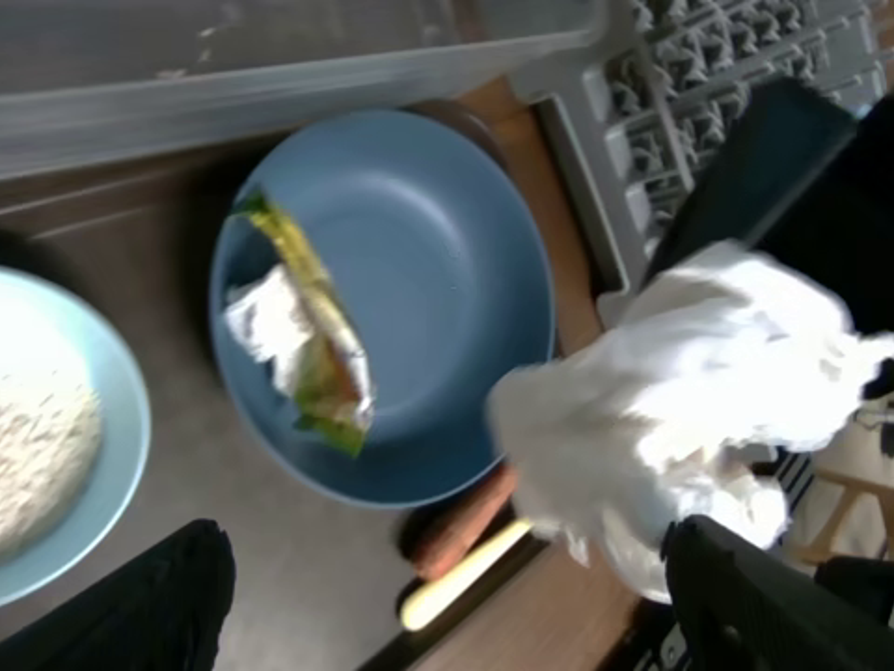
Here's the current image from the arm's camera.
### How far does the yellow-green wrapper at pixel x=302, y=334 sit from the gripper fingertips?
The fingertips are 21.4 cm from the yellow-green wrapper at pixel x=302, y=334.

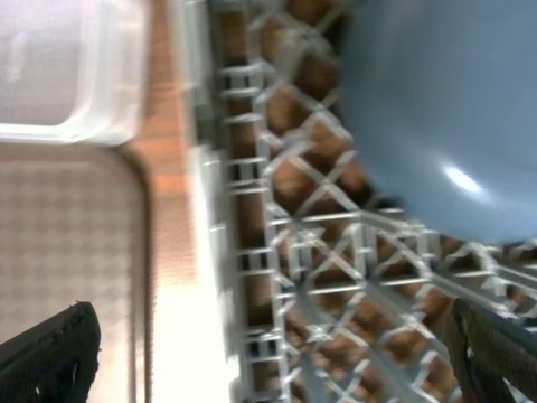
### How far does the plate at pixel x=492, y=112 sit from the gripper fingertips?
The fingertips are 15.7 cm from the plate at pixel x=492, y=112.

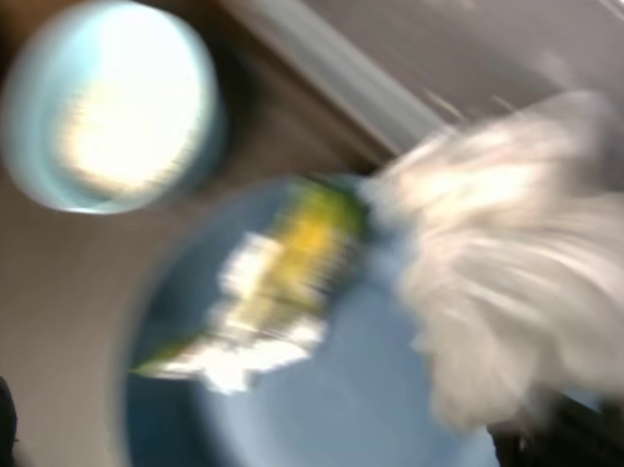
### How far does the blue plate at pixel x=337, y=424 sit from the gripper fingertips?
The fingertips are 17.1 cm from the blue plate at pixel x=337, y=424.

